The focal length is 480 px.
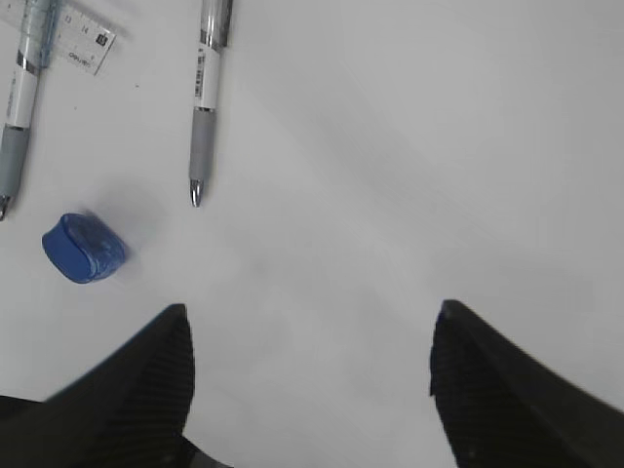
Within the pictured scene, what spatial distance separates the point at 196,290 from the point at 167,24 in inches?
5.98

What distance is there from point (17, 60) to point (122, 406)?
0.824 ft

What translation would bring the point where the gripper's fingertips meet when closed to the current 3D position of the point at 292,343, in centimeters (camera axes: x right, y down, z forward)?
(-1.2, 5.3, 17.2)

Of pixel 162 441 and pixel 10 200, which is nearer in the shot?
pixel 162 441

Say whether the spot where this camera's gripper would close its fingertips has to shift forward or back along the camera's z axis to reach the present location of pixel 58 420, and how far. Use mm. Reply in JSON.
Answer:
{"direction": "back", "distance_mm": 50}

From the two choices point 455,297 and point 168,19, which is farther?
point 455,297

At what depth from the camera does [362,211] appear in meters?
0.28

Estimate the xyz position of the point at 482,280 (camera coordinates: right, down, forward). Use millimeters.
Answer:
(99, 38, 284)

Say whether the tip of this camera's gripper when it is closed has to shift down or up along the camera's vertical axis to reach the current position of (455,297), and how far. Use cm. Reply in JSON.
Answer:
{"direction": "down", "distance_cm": 2.3}

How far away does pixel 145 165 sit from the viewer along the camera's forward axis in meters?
0.28

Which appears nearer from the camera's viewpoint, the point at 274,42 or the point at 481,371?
the point at 481,371

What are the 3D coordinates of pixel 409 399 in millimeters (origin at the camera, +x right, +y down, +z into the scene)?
(59, 113, 297)

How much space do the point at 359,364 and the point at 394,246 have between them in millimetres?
77

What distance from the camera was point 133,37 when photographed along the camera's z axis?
26.6cm

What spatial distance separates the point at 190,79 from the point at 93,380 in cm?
21.5

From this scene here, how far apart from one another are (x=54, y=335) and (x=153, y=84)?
0.17 meters

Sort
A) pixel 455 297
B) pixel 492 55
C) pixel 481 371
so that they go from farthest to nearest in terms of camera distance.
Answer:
pixel 455 297 → pixel 492 55 → pixel 481 371

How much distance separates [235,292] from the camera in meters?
0.29

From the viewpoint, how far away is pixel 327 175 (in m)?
0.28

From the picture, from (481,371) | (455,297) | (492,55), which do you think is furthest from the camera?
(455,297)

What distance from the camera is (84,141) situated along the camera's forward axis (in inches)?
10.84

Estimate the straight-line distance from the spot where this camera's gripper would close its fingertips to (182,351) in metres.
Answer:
0.03

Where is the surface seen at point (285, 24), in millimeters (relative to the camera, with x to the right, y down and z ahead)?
(-16, -104, 263)

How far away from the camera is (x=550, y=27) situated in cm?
26.0

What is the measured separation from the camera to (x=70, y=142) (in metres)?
0.28

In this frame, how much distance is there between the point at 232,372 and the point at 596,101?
0.26 metres

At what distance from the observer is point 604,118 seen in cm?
26.6
